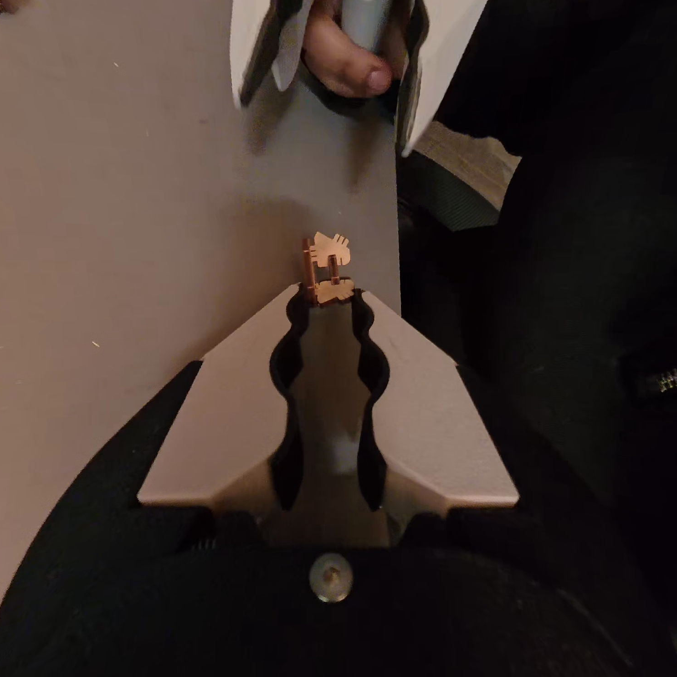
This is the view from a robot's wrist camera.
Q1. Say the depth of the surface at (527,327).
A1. Close to 6.3 inches.

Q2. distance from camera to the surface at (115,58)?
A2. Around 6.3 inches.

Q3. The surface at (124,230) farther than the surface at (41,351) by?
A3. Close to 1.0 inches.

